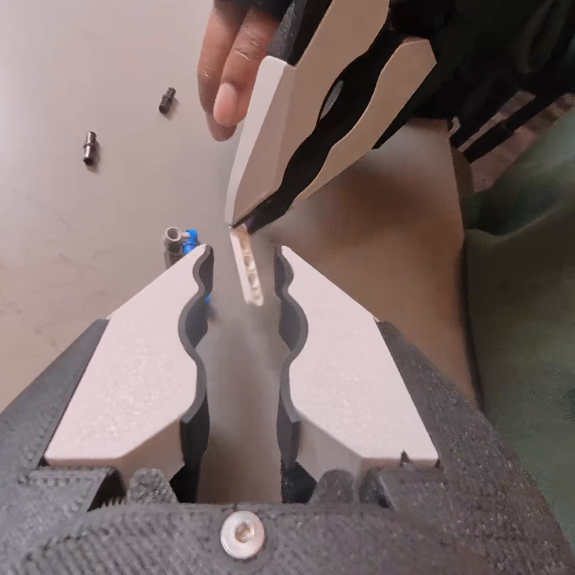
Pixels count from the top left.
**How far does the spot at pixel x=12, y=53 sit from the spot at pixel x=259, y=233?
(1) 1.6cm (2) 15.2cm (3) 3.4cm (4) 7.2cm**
2

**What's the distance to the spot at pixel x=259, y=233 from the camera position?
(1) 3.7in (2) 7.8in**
2

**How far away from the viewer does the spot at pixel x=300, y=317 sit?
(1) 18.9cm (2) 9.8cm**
2

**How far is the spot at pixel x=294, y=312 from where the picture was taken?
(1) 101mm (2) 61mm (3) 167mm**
1

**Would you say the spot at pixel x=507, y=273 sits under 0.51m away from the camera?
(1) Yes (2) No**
1

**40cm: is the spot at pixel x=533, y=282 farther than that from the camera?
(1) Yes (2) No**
2

